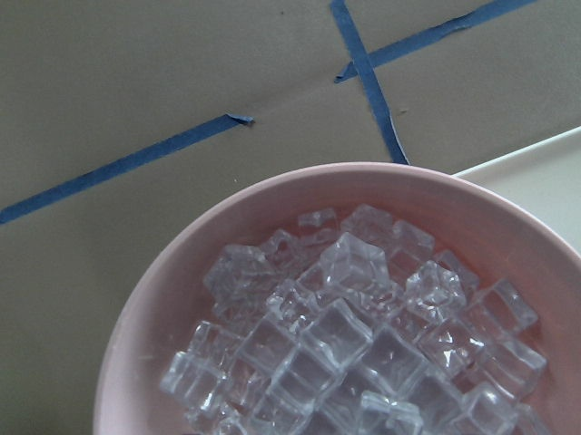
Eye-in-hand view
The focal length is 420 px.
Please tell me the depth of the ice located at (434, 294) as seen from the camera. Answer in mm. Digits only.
187
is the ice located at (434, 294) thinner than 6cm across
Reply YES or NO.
YES
